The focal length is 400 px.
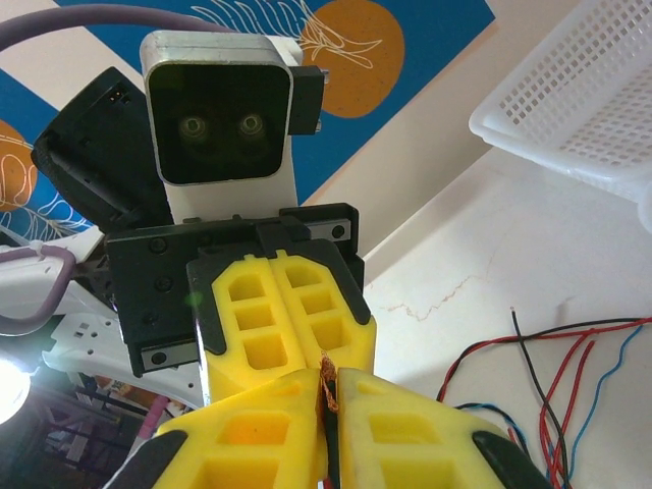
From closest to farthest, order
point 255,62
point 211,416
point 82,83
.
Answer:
point 211,416
point 255,62
point 82,83

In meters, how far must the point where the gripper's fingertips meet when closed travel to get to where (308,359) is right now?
0.014

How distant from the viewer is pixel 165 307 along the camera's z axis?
14.8 centimetres

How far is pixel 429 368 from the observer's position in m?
0.458

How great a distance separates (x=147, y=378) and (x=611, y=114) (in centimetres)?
61.1

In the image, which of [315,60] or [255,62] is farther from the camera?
[315,60]

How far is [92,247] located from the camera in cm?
30.3

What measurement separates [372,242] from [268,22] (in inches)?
15.69

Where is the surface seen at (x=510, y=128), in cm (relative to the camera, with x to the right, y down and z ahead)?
(23.6, -14.6, 50.2)

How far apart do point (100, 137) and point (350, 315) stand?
0.493ft

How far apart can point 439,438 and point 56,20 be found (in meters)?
0.188

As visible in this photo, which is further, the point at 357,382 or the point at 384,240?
the point at 384,240

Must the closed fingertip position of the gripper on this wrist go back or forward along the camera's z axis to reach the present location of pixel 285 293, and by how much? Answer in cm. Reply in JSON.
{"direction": "forward", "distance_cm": 2.8}

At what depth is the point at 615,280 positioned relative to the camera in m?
0.365

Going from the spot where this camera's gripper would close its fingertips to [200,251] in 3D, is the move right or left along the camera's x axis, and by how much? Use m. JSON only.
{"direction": "left", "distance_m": 0.044}

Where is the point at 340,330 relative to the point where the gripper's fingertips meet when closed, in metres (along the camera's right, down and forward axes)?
(0.004, -0.008, 0.025)

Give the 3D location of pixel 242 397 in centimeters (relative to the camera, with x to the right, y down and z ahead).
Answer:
(-1.5, 2.9, 7.6)

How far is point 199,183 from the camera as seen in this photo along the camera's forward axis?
5.28 inches

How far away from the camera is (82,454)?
275.9 cm

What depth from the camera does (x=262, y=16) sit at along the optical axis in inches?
21.38

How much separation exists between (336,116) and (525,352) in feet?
1.389

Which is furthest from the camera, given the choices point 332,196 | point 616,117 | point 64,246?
point 332,196

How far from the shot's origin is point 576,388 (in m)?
0.334

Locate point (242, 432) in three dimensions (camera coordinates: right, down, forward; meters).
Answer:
(-0.015, 0.035, 0.074)

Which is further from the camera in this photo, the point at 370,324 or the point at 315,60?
the point at 315,60

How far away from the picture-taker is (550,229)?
449 mm

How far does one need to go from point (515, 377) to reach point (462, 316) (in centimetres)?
10.1
